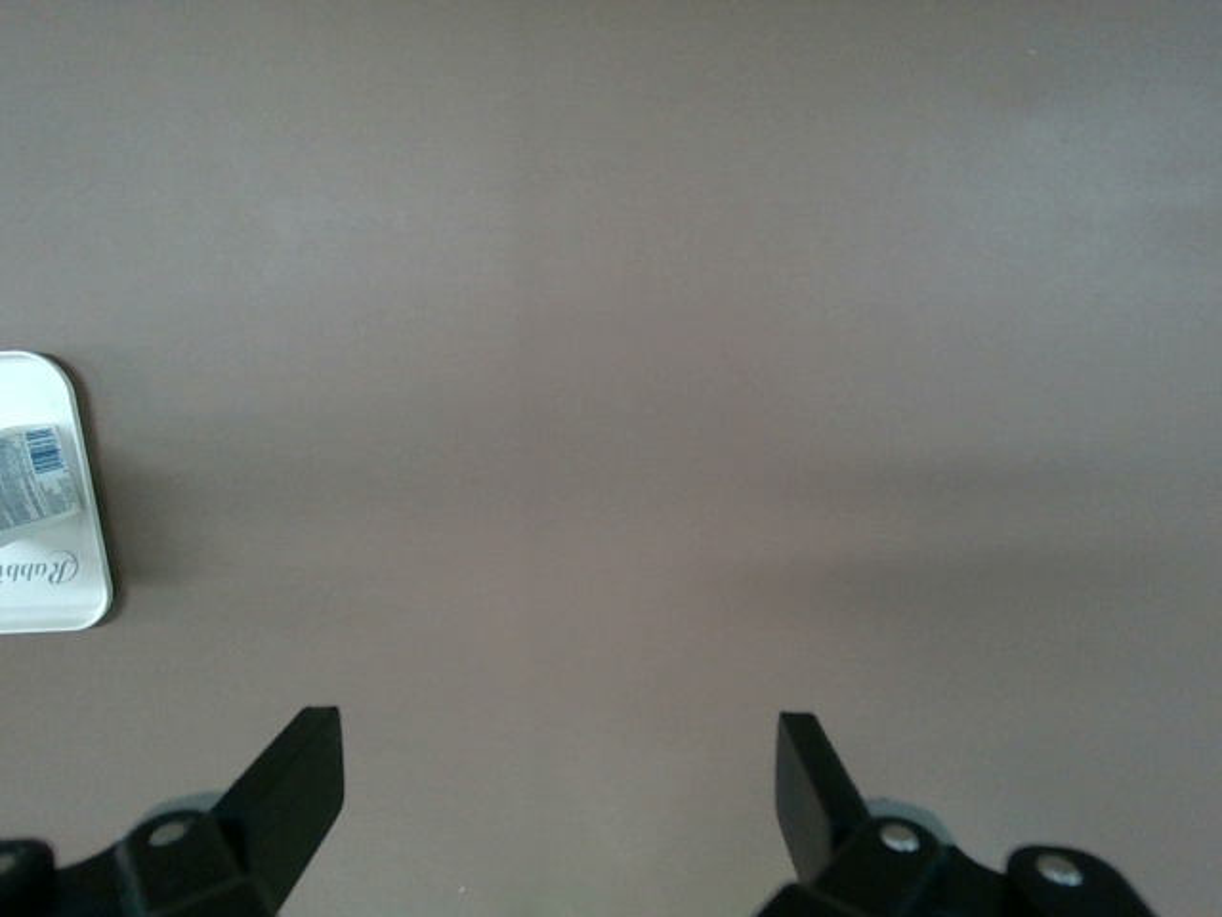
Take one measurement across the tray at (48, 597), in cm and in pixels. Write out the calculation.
True span ≈ 21.0 cm
Edges: (57, 365), (57, 631)
Span in the image = 631 - 365 = 266 px
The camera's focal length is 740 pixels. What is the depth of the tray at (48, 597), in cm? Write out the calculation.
Distance from the camera = focal length * true span / span in the image = 740 * 21.0 / 266 = 58.4 cm
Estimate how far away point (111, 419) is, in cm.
55.9
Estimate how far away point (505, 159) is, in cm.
51.7
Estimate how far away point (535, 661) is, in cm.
59.0
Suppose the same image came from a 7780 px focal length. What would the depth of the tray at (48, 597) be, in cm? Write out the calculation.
Distance from the camera = focal length * true span / span in the image = 7780 * 21.0 / 266 = 614.2 cm
